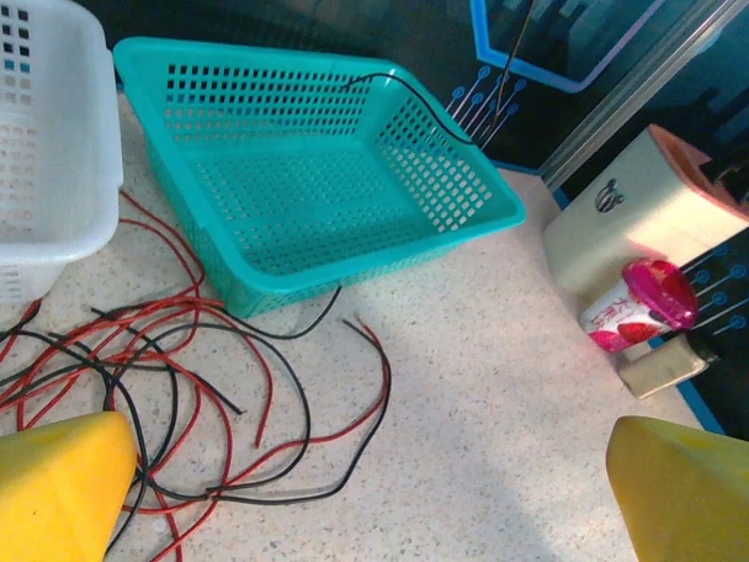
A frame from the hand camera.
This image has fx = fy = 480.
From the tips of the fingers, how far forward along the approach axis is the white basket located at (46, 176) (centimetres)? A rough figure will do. 30 centimetres.
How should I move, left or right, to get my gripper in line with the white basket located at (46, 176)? Left.
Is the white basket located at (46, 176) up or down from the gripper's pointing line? Down.
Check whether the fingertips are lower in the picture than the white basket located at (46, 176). Yes.
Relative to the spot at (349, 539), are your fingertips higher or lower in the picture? Higher.
